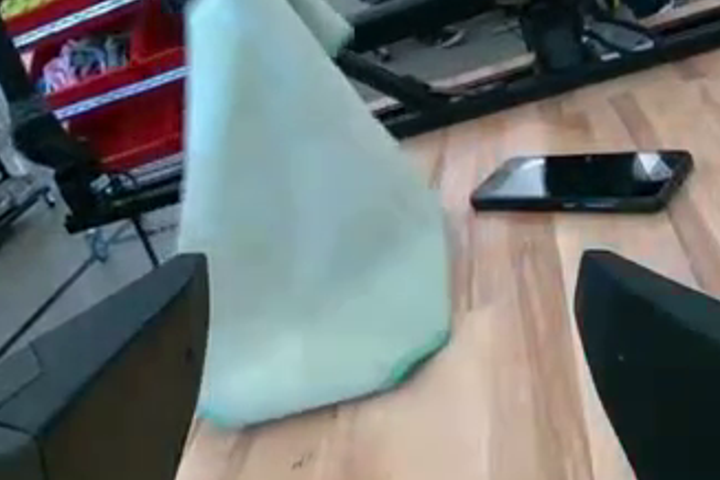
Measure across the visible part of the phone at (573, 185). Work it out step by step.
Physical size ~ 15.2 cm
Edge pixels: (475, 190), (682, 180)
Apparent size = sqrt((682 - 475)**2 + (190 - 180)**2) = 207 px
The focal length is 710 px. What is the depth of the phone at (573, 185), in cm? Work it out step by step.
Depth = focal length * physical size / apparent size = 710 * 15.2 / 207 = 52.1 cm
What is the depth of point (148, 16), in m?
2.801
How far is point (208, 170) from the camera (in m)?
0.376
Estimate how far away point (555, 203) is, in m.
0.509
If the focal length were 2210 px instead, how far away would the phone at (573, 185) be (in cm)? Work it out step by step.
Depth = focal length * physical size / apparent size = 2210 * 15.2 / 207 = 162.3 cm
